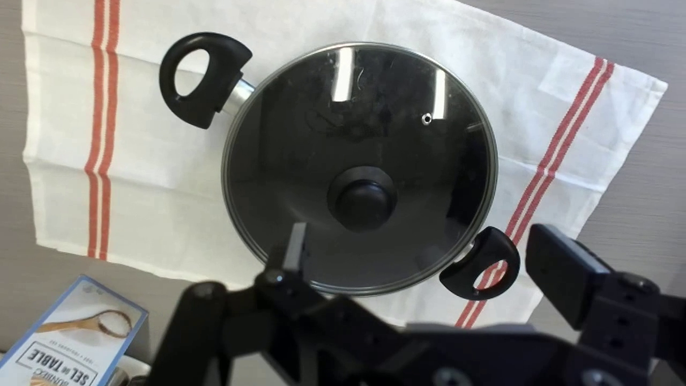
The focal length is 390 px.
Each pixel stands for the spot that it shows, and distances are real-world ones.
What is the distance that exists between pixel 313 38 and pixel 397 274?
25.7 cm

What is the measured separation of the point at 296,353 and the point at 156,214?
454 millimetres

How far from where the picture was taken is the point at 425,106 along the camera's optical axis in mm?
321

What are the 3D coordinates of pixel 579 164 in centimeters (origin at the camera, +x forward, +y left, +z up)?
(47.1, -28.3, 3.6)

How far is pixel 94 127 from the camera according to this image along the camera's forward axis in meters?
0.450

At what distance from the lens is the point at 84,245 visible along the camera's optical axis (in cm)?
51.8

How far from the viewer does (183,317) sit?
0.097 metres

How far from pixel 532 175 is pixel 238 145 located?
34.8 centimetres

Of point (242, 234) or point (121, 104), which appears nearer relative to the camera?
point (242, 234)

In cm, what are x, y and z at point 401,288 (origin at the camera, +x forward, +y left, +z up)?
(40.3, -6.0, -9.7)

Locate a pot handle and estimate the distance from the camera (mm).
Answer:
[482, 265], 402 mm

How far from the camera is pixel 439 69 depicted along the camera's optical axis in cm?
31.5

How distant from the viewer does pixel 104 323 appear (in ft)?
1.720

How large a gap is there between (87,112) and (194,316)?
1.462 ft

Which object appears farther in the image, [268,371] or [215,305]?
[268,371]

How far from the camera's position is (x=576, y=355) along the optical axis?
0.082 m

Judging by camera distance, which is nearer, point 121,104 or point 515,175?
point 121,104

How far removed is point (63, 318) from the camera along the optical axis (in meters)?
0.494
